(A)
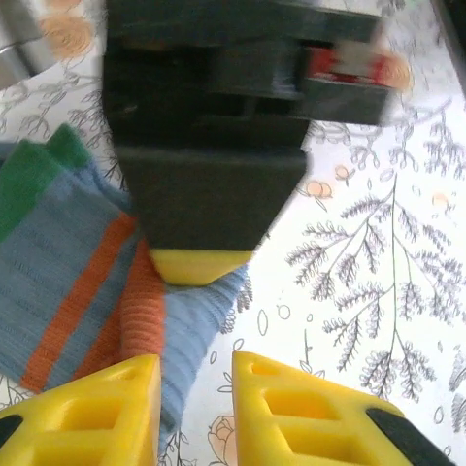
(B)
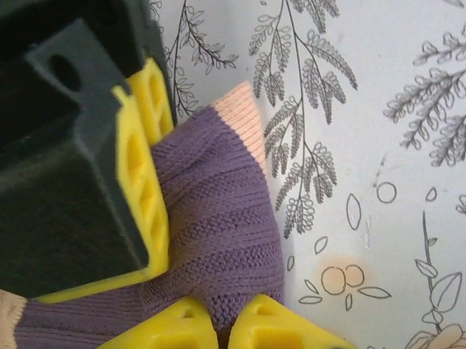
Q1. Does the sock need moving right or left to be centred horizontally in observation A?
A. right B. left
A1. A.

